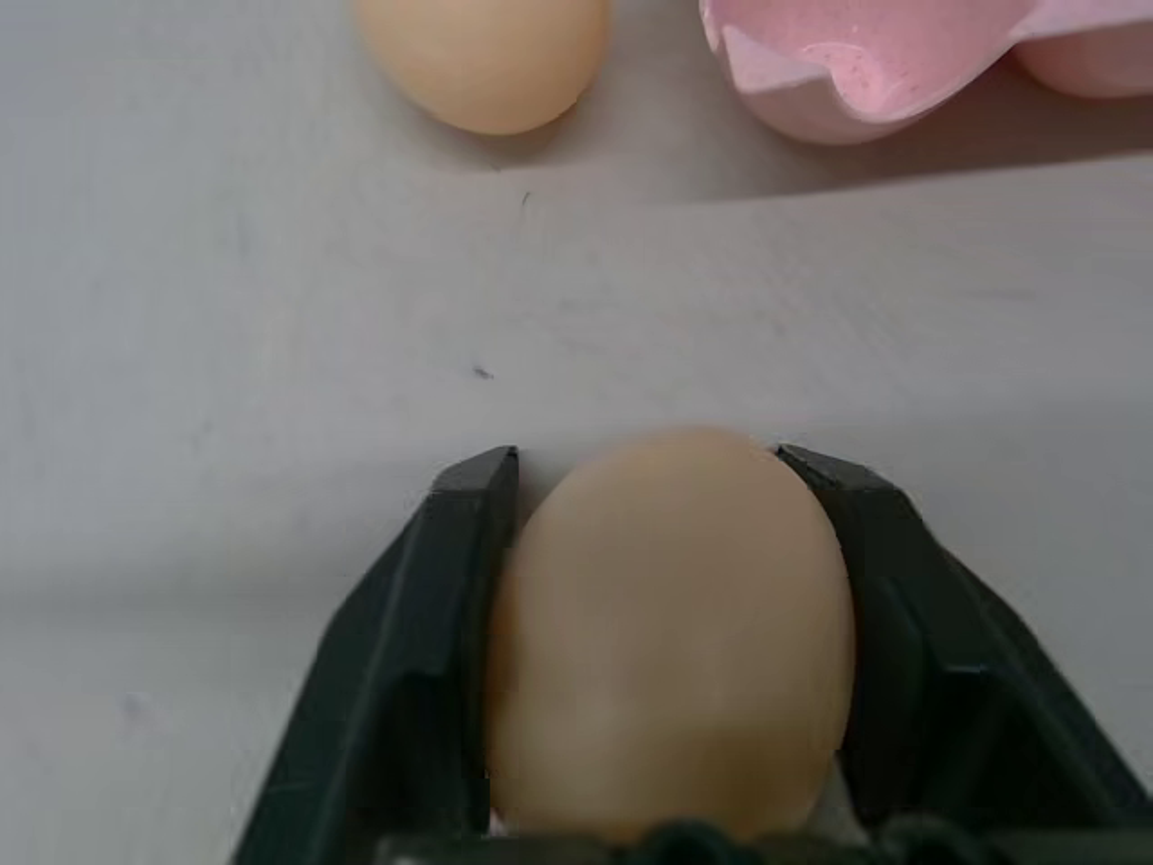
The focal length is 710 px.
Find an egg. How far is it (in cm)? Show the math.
Position in the image: (494, 67)
Edge pixels: (382, 67), (599, 67)
Span in the image = 599 - 382 = 217 px
Physical span: about 3.3 cm
Depth = focal length * physical span / span in the image = 710 * 3.3 / 217 = 10.8 cm
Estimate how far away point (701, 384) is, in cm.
10.3
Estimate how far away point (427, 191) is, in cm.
11.6
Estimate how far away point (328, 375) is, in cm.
10.9
